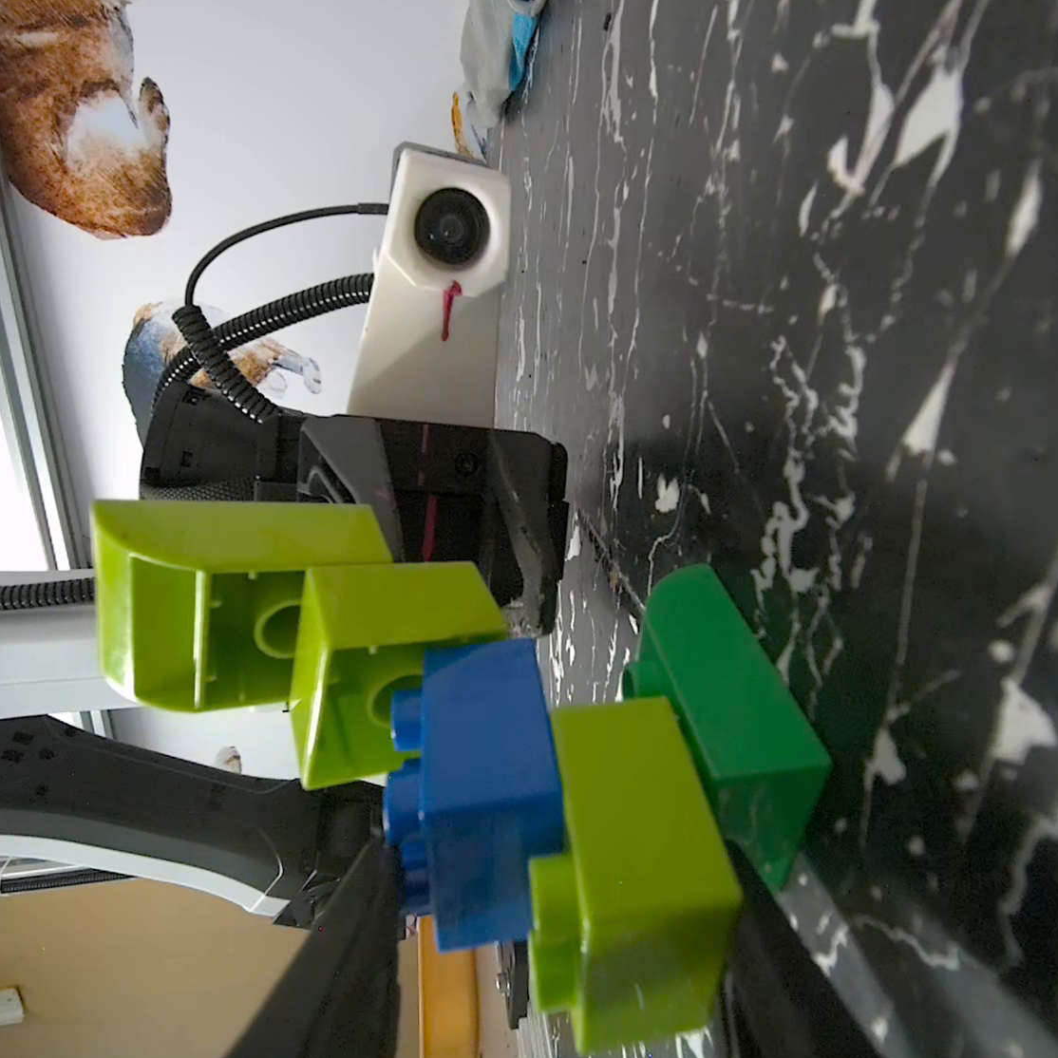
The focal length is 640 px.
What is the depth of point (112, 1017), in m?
1.017
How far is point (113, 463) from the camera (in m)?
0.656
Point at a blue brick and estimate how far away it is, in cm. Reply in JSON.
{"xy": [474, 815], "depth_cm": 7.5}
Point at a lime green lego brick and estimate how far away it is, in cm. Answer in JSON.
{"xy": [638, 897], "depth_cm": 6.8}
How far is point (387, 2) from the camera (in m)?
0.560
